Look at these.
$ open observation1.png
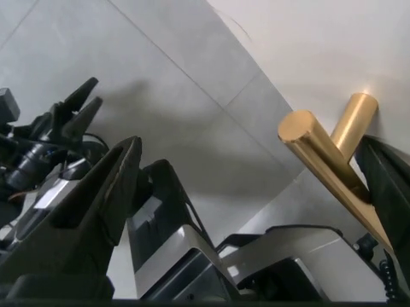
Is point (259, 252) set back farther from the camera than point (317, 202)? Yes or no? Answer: no
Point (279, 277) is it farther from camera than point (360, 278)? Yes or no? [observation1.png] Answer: yes
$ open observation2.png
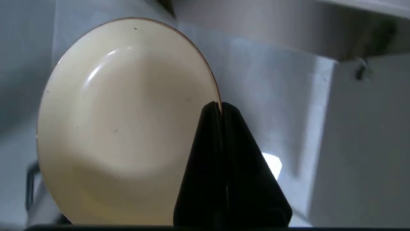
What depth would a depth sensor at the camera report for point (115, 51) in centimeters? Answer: 17.0
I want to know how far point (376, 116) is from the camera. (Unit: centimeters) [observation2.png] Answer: 31.3
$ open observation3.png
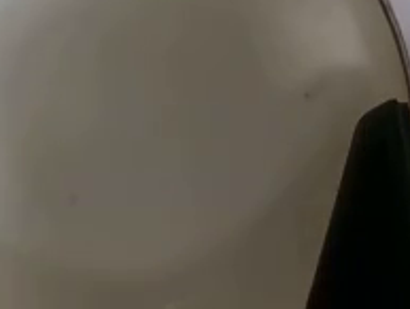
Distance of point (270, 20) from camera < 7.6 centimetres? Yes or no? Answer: no
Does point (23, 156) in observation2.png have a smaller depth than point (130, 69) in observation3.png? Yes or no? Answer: no
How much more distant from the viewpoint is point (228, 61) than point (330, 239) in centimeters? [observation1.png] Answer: 10.8
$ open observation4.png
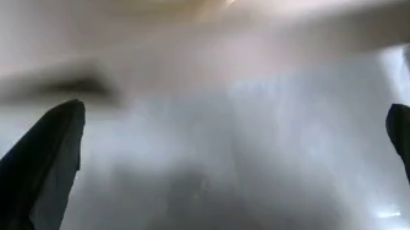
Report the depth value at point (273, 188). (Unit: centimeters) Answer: 66.9
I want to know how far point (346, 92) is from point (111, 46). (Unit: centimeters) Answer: 47.5
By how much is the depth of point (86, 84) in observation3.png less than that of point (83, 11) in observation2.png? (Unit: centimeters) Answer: 45.8
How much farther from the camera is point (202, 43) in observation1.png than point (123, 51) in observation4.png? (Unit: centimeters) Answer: 31.8
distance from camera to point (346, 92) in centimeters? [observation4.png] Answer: 64.4
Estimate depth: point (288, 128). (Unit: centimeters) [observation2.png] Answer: 63.4
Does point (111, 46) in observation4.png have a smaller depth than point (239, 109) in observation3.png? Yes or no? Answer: no
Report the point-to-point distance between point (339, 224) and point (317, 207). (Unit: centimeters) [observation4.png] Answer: 4.4
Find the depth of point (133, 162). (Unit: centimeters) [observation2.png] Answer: 17.0
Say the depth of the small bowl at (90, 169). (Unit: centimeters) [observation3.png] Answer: 19.3
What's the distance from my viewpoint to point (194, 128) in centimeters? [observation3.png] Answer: 18.2
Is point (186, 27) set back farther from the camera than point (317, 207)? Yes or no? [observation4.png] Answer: no
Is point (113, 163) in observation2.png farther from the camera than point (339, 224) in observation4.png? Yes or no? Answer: no
